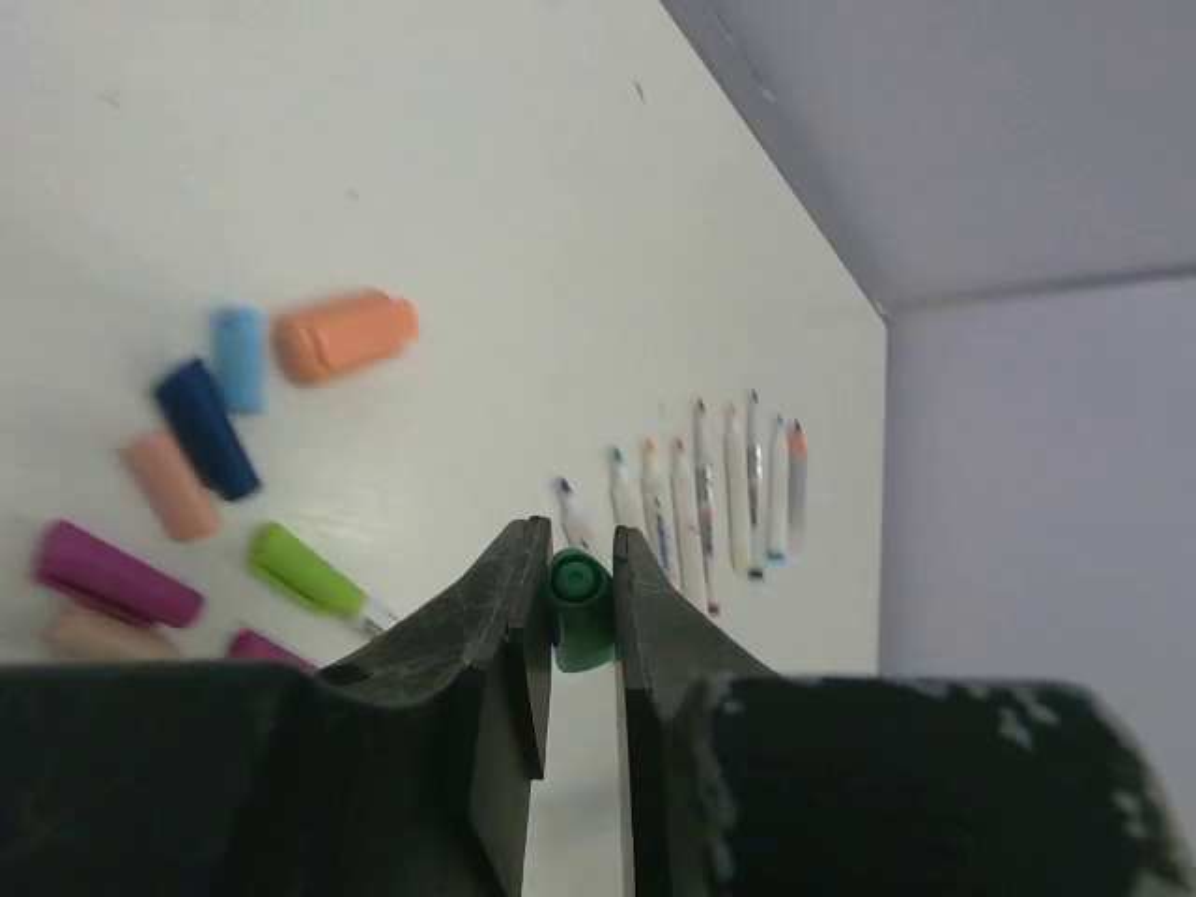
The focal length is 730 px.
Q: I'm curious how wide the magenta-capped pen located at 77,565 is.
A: 1.6 cm
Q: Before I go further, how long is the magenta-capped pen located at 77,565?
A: 4.1 cm
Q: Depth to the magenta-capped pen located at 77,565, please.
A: 17.3 cm
